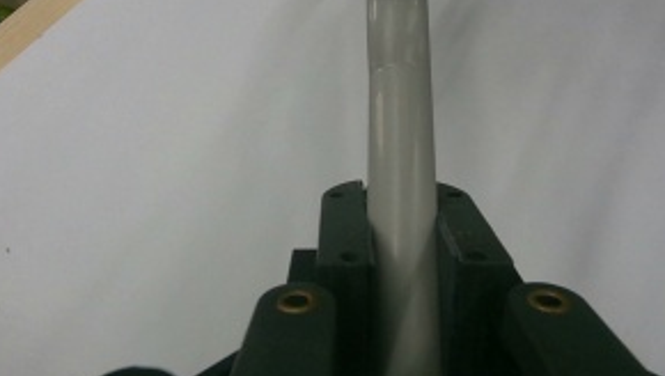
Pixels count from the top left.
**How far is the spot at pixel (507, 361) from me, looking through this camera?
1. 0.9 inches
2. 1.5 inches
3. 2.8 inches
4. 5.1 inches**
3

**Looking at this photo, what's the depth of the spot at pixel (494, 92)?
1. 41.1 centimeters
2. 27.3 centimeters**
2

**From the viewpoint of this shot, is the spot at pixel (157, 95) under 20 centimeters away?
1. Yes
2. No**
2

